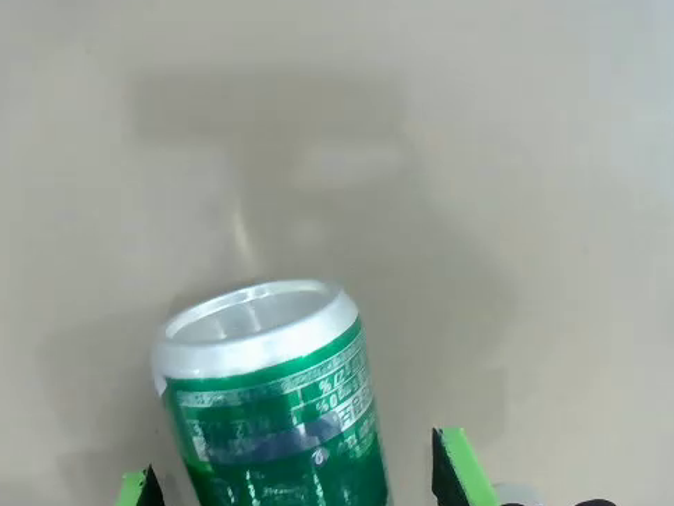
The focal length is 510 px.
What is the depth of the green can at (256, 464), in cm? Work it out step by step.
True span: about 4.8 cm
Opposite edges: (188, 476), (381, 444)
Apparent span = sqrt((381 - 188)^2 + (476 - 444)^2) = 196 px
Distance = focal length * true span / apparent span = 510 * 4.8 / 196 = 12.5 cm
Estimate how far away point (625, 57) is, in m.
0.144
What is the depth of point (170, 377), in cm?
12.3
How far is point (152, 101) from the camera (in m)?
0.136
